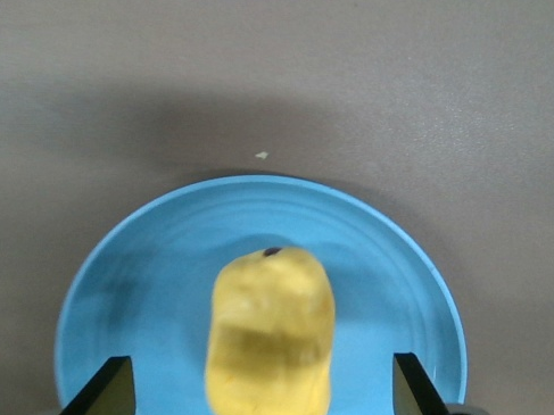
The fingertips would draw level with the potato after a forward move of 26 millimetres.
